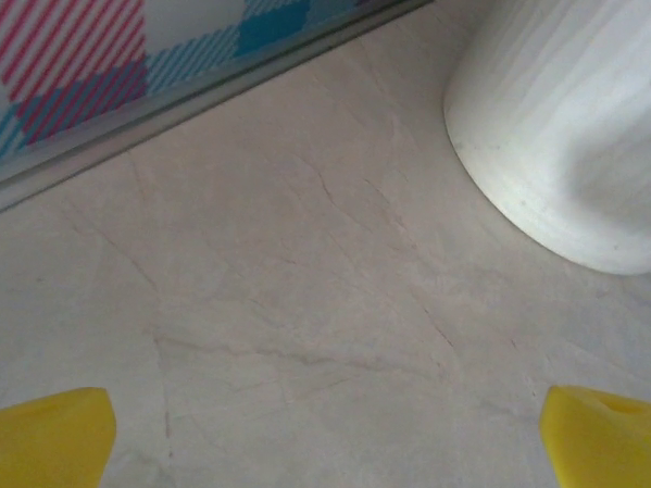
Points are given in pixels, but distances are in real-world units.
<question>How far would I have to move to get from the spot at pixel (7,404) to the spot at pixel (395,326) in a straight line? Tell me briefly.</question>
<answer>I get 169 millimeters.</answer>
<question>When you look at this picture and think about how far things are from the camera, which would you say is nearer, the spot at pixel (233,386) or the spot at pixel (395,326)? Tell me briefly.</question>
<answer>The spot at pixel (233,386), it seems.</answer>
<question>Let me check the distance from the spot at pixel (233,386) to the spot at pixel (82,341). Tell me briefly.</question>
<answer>65 millimeters or so.</answer>
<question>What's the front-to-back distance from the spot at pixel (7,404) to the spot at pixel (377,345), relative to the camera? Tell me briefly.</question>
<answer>57 millimeters more distance.</answer>
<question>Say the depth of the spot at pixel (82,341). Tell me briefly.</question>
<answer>It's about 174 millimeters away.</answer>
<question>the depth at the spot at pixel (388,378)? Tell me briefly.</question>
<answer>The camera is 206 millimeters from the spot at pixel (388,378).</answer>
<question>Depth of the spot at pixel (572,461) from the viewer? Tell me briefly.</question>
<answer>Roughly 83 millimeters.</answer>
